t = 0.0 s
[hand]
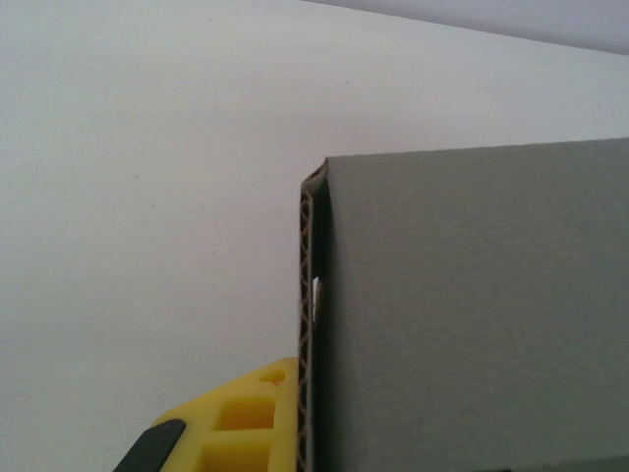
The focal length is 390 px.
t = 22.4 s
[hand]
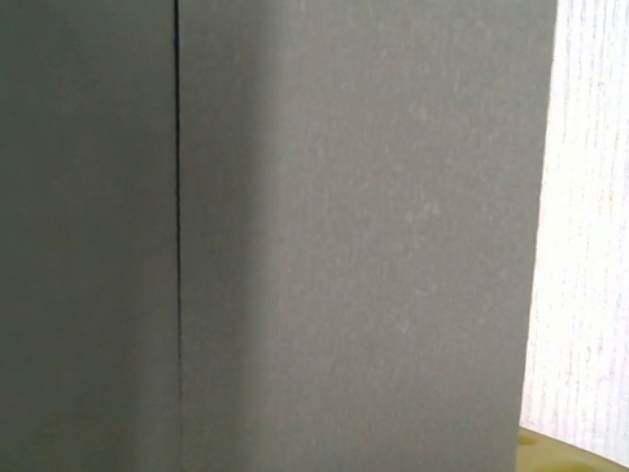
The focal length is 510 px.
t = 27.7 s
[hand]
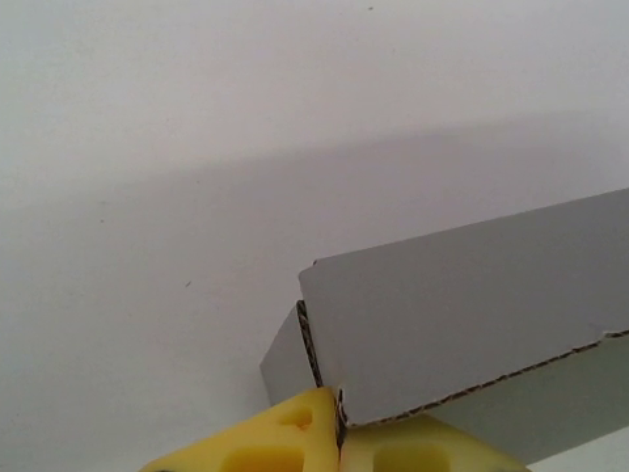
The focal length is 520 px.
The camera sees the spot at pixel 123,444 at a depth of 7.0 inches.
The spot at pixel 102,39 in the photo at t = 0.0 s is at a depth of 11.9 inches.
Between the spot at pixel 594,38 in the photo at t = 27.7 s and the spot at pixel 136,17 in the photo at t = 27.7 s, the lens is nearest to the spot at pixel 136,17 in the photo at t = 27.7 s.
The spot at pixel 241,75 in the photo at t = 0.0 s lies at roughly 12.4 inches from the camera.
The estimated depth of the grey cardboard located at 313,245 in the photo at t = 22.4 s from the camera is 2.3 inches.
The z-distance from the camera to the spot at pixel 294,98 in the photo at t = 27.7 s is 9.1 inches.
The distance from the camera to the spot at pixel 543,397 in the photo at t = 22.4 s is 6.5 inches.
